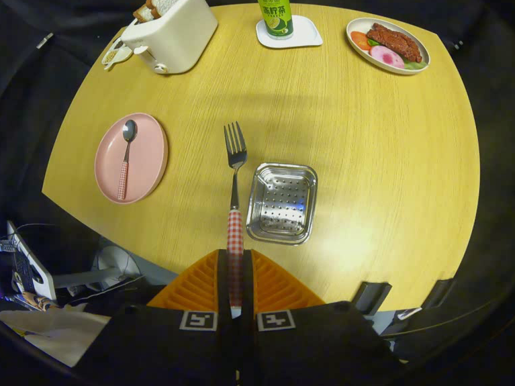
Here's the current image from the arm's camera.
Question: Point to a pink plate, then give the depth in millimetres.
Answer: column 131, row 157, 433 millimetres

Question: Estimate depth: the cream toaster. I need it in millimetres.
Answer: 330 millimetres

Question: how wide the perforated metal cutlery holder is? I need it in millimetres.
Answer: 97 millimetres

